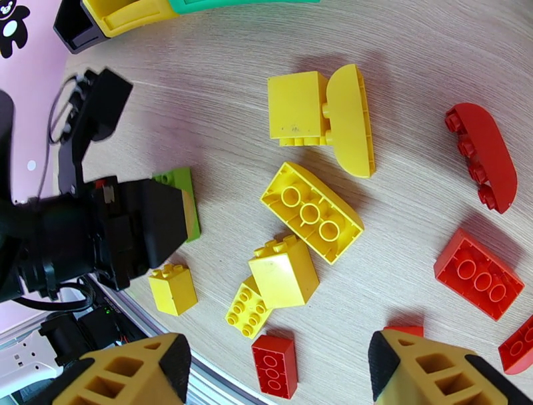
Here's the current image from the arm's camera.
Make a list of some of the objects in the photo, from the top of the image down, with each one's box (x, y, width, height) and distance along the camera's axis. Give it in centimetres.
- yellow toy brick: [82, 0, 97, 38]; 19.2 cm
- yellow toy brick: [268, 64, 107, 114]; 14.9 cm
- yellow rounded toy brick: [322, 64, 53, 114]; 14.0 cm
- red toy brick: [445, 103, 73, 111]; 11.0 cm
- yellow toy brick: [261, 163, 103, 101]; 17.7 cm
- red toy brick: [434, 228, 90, 92]; 13.7 cm
- yellow toy brick: [249, 235, 70, 73]; 17.9 cm
- yellow toy brick: [225, 276, 47, 63]; 21.7 cm
- red toy brick: [252, 335, 46, 64]; 21.4 cm

